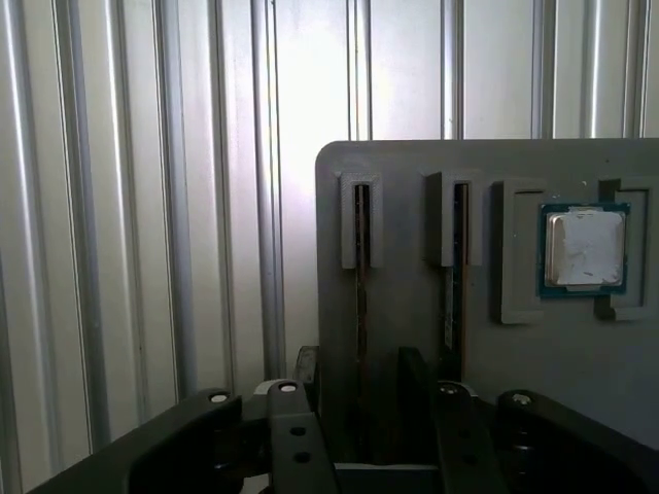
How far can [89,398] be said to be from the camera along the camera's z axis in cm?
17.8

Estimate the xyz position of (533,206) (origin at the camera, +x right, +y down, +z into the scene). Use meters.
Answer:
(0.080, -0.018, 0.158)

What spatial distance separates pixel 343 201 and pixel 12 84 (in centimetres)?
14.4

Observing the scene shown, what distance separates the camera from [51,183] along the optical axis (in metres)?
0.168

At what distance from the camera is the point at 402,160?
16.3 centimetres

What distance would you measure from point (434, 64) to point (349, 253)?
0.088 metres

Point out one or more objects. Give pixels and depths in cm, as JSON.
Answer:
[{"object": "square silver processor", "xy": [584, 248], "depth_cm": 15.8}, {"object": "grey holder tray", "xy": [407, 310], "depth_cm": 16.8}, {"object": "ram", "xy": [360, 237], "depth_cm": 15.0}]

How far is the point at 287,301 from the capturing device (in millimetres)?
175

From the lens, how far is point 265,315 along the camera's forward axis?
17.6 cm

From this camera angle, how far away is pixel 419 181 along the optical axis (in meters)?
0.163

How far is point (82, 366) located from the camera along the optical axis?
0.176 m

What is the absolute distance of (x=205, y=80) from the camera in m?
0.166

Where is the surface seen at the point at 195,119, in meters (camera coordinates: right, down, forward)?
(-0.056, -0.055, 0.167)

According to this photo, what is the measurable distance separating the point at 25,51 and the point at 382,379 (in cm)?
19.8

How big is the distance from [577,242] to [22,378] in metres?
0.239
